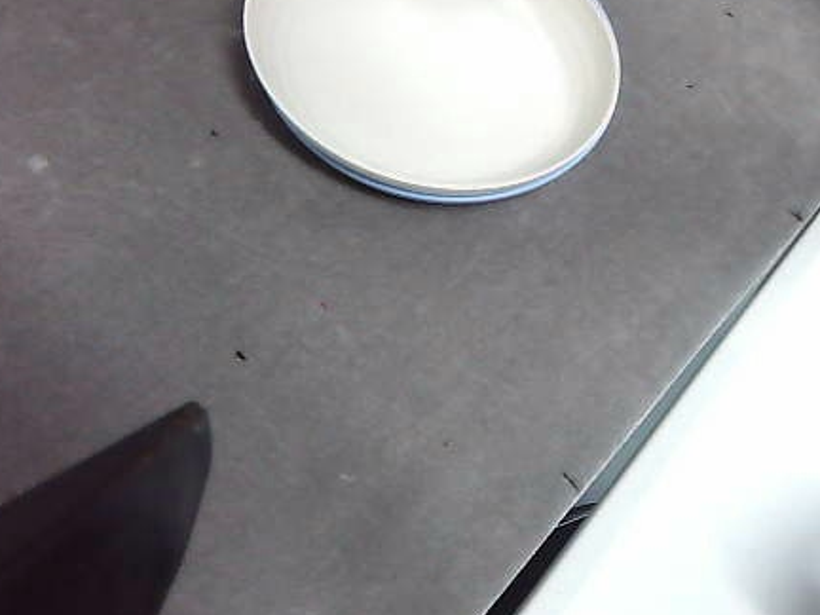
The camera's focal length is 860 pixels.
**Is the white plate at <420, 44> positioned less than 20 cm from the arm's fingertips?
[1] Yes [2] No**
[2] No

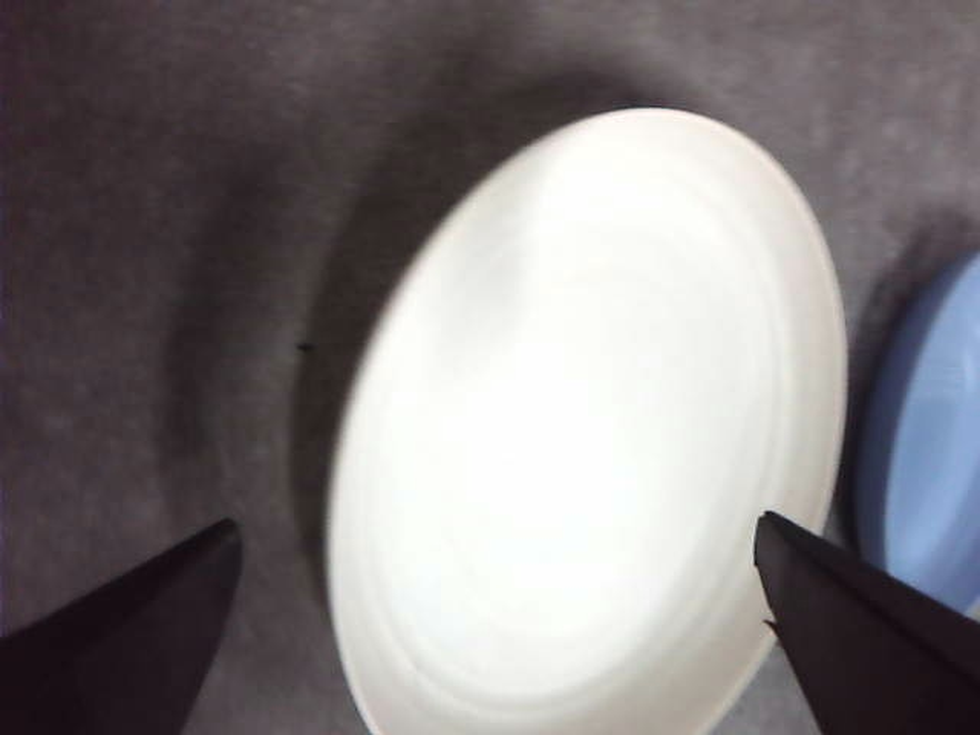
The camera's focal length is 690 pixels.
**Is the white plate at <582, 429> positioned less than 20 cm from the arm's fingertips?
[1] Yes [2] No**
[1] Yes

